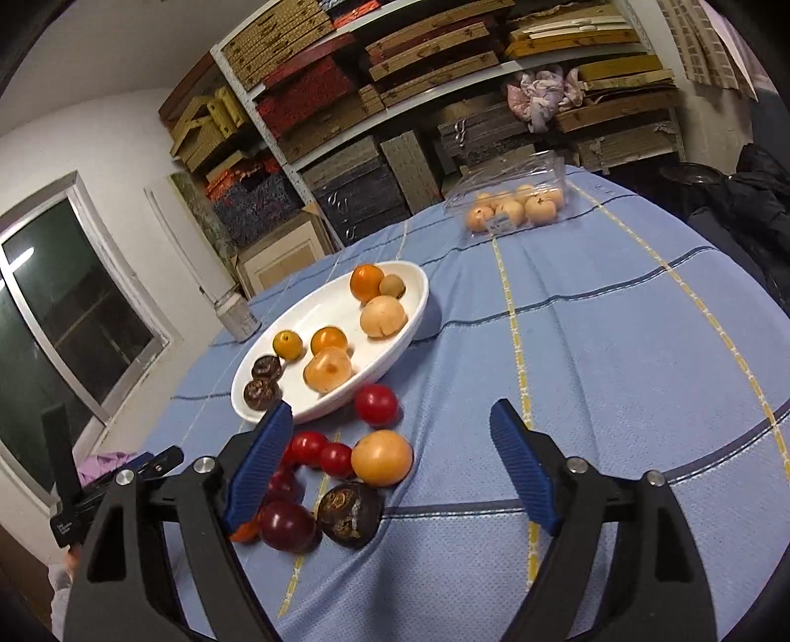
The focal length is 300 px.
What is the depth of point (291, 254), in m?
1.45
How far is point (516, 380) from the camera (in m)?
0.20
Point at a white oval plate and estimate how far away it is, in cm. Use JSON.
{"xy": [333, 304], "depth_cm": 42.5}
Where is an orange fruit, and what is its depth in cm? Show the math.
Position in the image: (366, 279)
Edge pixels: (360, 301), (370, 264)
Apparent span = √((370 − 360)² + (301 − 264)²) = 38 px
Physical span ≈ 4.6 cm
Distance from the camera = focal length × physical span / apparent span = 300 × 4.6 / 38 = 36.3 cm
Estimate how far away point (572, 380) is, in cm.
17.0
